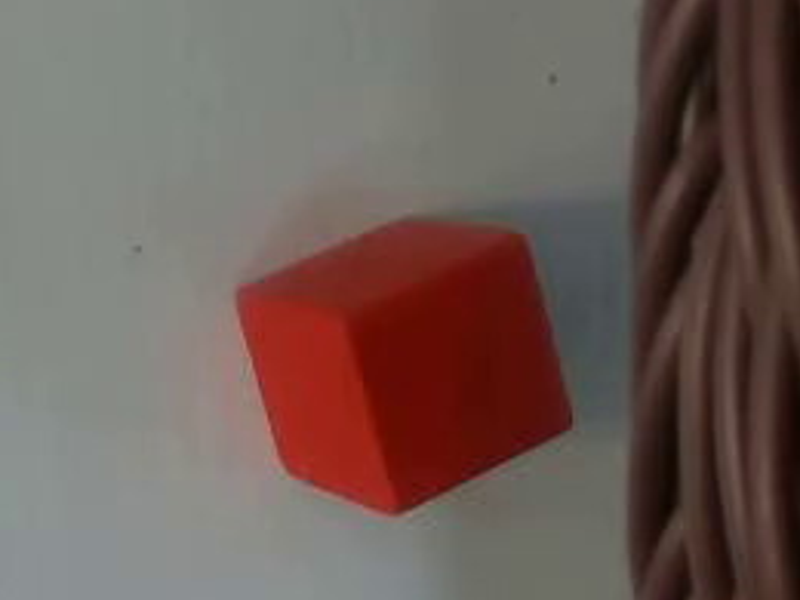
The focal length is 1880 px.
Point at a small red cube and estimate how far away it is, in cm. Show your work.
Location: (401, 358)
Edge pixels: (267, 407), (550, 322)
Apparent span = sqrt((550 - 267)^2 + (407 - 322)^2) = 295 px
Physical span: about 3.9 cm
Depth = focal length * physical span / apparent span = 1880 * 3.9 / 295 = 24.9 cm
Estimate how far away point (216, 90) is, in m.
0.251
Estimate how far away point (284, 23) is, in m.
0.254
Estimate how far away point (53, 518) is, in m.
0.250
